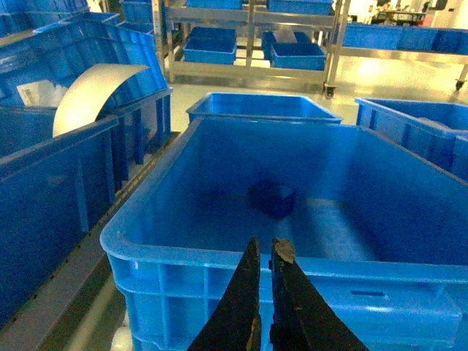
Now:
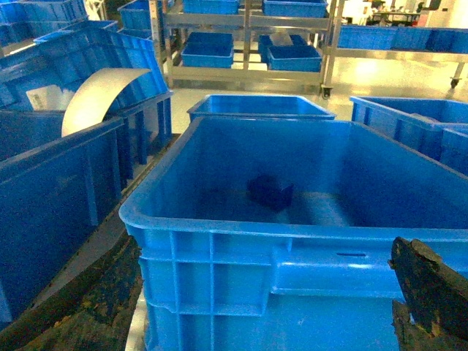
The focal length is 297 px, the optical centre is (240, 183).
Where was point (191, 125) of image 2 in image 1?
[189, 126]
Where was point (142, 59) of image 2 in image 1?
[141, 54]
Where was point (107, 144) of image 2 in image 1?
[100, 145]
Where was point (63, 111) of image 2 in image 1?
[55, 108]
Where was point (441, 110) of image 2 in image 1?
[449, 115]
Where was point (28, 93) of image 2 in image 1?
[19, 88]
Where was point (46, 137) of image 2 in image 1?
[36, 135]
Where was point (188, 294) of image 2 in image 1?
[178, 329]
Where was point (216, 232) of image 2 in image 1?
[212, 267]
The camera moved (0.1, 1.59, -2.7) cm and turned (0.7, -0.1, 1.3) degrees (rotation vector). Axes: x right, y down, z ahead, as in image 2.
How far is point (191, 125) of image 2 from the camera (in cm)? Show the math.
Match in image 1: (189, 126)
Lens distortion: small
With the camera's turn undone = (189, 126) rotated by (-0.7, 0.1, -1.3) degrees = (188, 131)
Shift in y = 131 - 125 = 6 px, too small to triangulate
Estimated depth ~ 50.9 cm
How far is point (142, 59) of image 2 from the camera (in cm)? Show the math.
Match in image 1: (141, 54)
Lens distortion: small
With the camera's turn undone = (141, 54) rotated by (-0.7, 0.1, -1.3) degrees = (139, 61)
Shift in x = 139 - 142 = -3 px, too small to triangulate
Estimated depth ~ 80.1 cm
